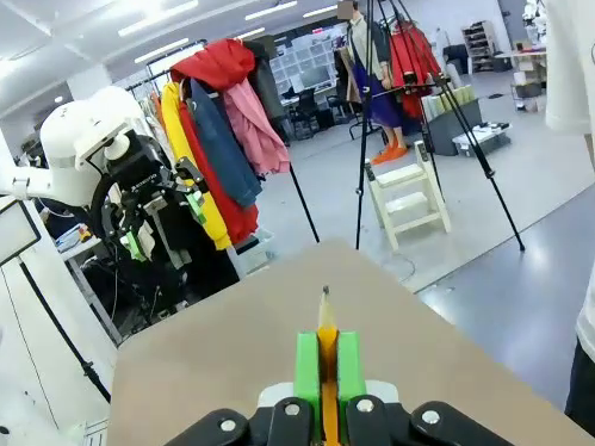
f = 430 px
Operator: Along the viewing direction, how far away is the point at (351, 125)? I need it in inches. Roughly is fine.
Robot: 248 inches
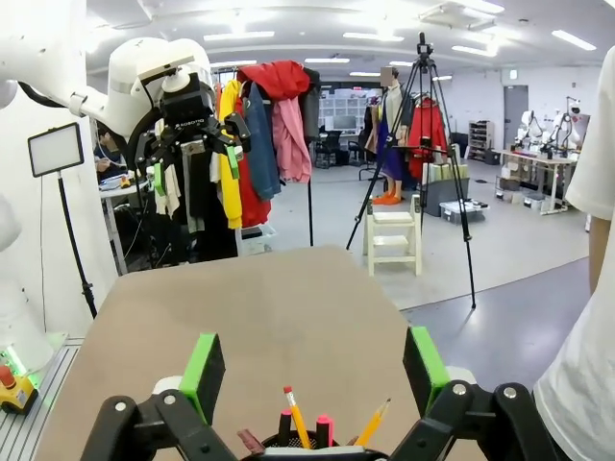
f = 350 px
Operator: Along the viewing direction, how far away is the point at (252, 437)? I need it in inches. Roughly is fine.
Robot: 10 inches
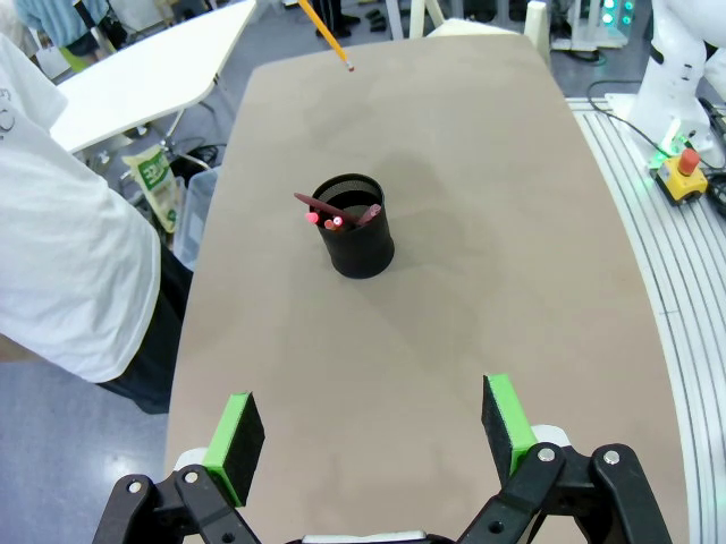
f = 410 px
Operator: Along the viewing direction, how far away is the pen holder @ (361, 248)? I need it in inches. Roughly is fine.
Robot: 18 inches
